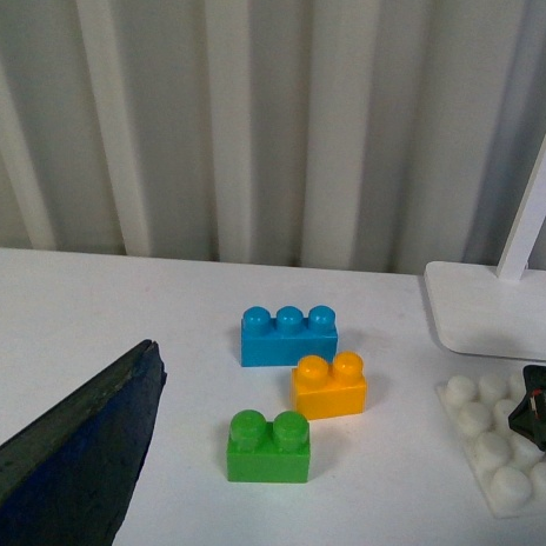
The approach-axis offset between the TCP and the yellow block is 230 mm.
